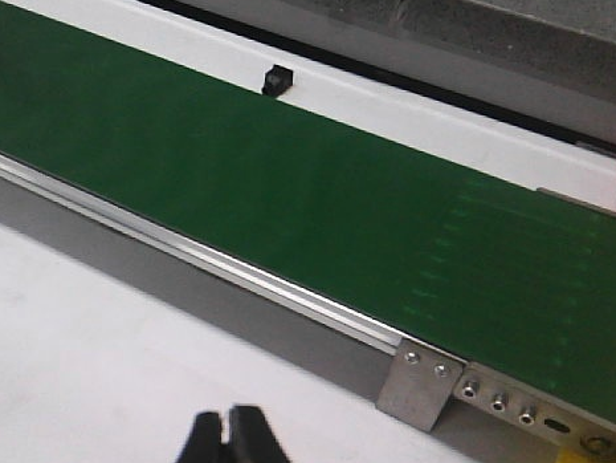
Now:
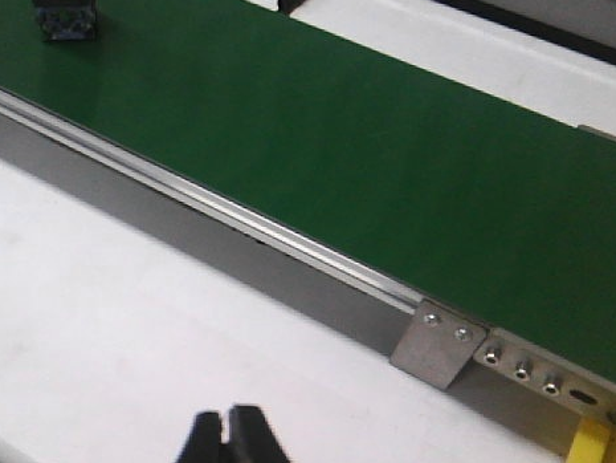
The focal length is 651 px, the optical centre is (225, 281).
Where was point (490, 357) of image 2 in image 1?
[468, 390]
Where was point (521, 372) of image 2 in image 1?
[497, 403]
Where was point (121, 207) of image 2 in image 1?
[119, 268]
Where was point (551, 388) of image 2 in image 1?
[526, 417]
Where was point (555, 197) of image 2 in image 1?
[519, 248]
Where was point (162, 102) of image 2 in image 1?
[159, 169]
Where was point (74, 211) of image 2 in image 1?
[75, 272]
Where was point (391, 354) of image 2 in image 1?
[377, 399]
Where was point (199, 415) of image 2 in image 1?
on the gripper
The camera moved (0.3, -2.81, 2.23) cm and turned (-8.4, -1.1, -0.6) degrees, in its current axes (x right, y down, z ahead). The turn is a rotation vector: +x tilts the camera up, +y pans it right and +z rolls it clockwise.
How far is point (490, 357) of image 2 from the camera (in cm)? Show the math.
Same point in image 1: (468, 390)
Lens distortion: small
Without the rotation = (468, 390) rotated by (8.4, 1.1, 0.6) degrees = (478, 297)
Parallax in y = 297 - 357 = -60 px
Pixels from centre = 297 - 281 = 16 px
Depth = (focal length · move down - pixels from centre · move ahead) / parallax = (651 · (-2.81) - 16 · 2.23) / (-60) = (-1829.31 - 35.68) / (-60) = -1864.99 / (-60) = 31.1 cm
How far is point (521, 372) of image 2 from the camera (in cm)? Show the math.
Same point in image 1: (497, 403)
Lens distortion: small
Without the rotation = (497, 403) rotated by (8.4, 1.1, 0.6) degrees = (506, 310)
Parallax in y = 310 - 372 = -62 px
Pixels from centre = 310 - 281 = 29 px
Depth = (focal length · move down - pixels from centre · move ahead) / parallax = (651 · (-2.81) - 29 · 2.23) / (-62) = (-1829.31 - 64.67) / (-62) = -1893.98 / (-62) = 30.5 cm
